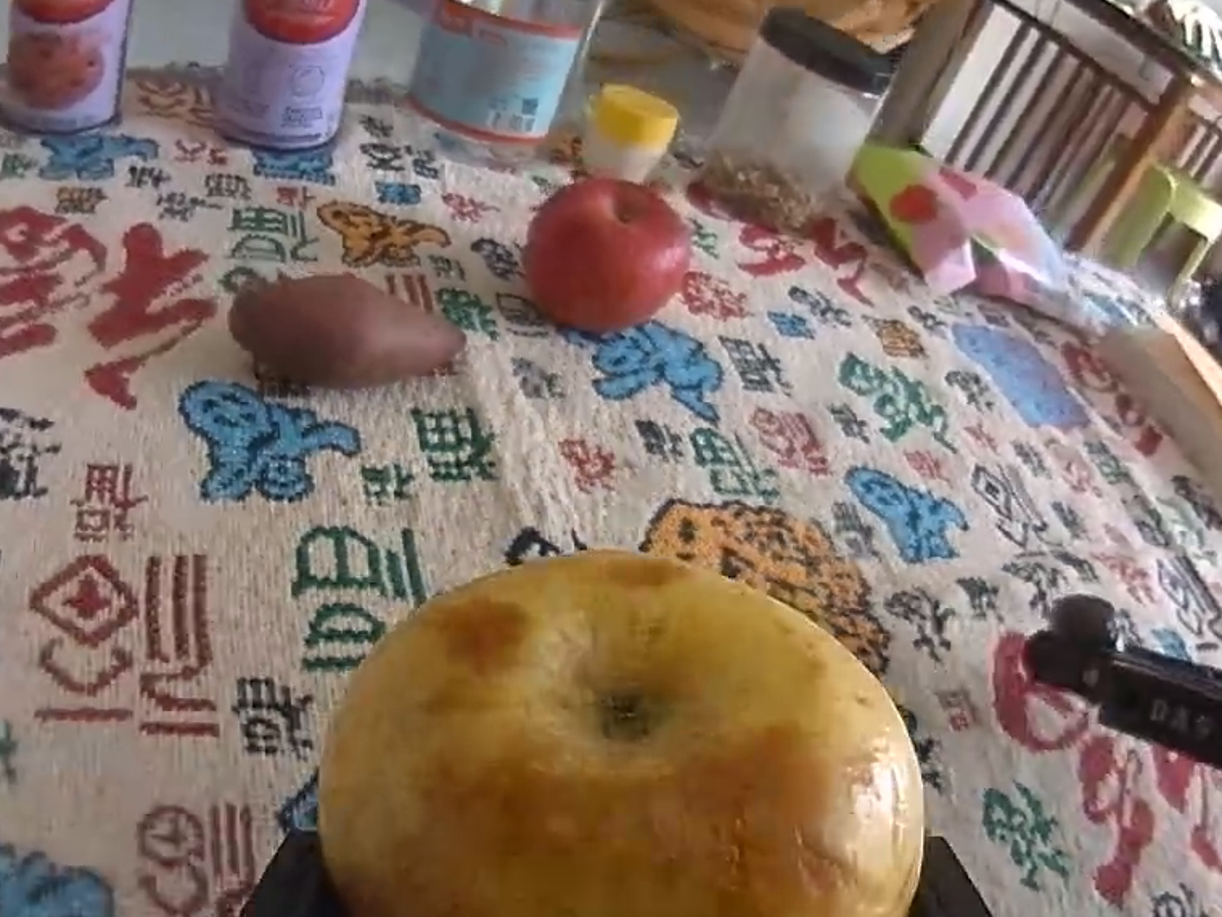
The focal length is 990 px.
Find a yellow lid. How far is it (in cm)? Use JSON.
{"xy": [639, 118], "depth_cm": 48.8}
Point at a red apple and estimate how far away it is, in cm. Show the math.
Position in the image: (603, 242)
Edge pixels: (526, 240), (685, 272)
Size in pixels = √((685 − 526)² + (272 − 240)²) = 162 px
Physical size ≈ 6.5 cm
Distance from the camera = focal length × physical size ÷ size in pixels = 990 × 6.5 ÷ 162 = 39.7 cm
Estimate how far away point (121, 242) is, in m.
0.347
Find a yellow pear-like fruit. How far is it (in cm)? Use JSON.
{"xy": [621, 808], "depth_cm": 8.2}
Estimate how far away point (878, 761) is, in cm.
9.1
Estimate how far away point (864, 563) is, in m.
0.369
